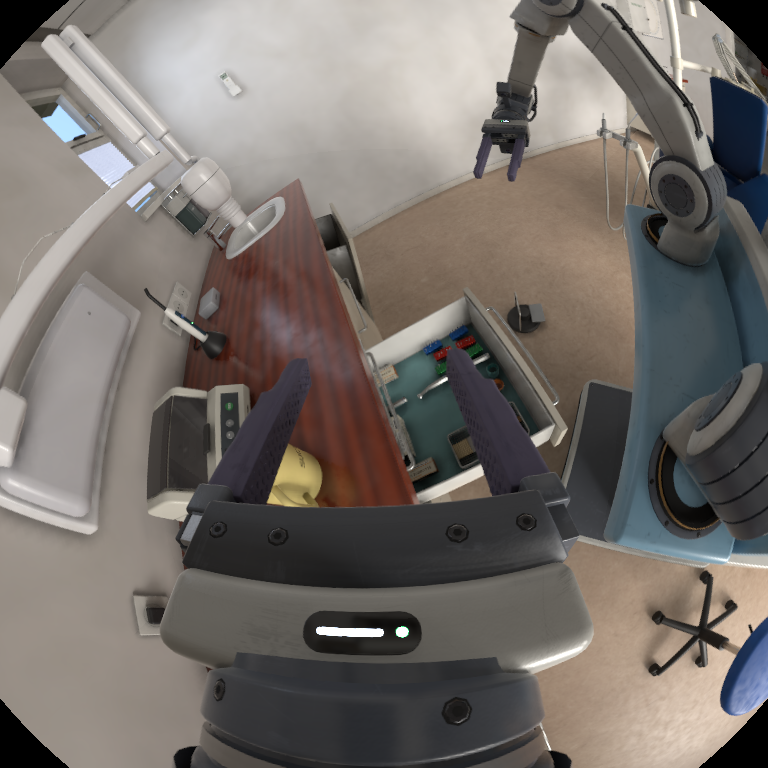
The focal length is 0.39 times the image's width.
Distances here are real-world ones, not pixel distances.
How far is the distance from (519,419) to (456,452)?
18.7cm

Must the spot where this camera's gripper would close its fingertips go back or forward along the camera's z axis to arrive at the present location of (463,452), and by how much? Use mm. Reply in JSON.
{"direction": "forward", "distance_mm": 575}

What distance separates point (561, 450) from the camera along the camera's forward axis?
3.392ft

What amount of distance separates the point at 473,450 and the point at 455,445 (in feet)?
0.166

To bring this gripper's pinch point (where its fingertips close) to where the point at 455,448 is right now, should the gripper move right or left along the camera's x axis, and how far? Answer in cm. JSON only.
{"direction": "right", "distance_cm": 19.1}

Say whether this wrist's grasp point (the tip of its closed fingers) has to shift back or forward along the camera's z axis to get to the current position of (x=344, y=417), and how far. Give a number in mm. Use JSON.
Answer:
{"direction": "forward", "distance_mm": 309}

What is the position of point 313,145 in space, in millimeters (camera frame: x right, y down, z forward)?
(-484, -1638, 1558)

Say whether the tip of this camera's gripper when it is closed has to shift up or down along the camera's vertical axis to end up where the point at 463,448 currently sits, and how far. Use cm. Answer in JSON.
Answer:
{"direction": "down", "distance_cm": 17.7}

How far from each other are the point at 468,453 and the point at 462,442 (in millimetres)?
34

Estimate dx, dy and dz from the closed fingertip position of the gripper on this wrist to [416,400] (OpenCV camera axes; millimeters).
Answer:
(100, 59, 715)

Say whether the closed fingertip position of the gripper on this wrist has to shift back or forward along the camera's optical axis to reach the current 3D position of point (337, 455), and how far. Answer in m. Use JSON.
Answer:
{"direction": "forward", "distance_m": 0.284}

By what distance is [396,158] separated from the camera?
5.911 ft

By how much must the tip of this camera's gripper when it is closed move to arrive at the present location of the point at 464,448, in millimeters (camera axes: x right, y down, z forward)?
(213, 177, 578)

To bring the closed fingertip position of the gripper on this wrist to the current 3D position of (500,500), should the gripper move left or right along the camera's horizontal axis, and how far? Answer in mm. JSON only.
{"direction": "right", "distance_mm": 29}

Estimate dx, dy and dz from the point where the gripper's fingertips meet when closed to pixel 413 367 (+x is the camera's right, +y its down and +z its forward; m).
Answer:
(0.096, -0.042, 0.769)

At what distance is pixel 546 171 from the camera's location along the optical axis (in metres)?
1.779

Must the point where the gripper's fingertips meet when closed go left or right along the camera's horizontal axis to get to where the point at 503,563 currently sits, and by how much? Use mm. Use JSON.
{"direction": "right", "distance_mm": 26}

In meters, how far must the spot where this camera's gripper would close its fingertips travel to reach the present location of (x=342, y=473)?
0.309

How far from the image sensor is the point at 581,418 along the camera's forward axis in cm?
86.1

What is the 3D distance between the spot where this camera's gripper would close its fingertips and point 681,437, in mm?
288
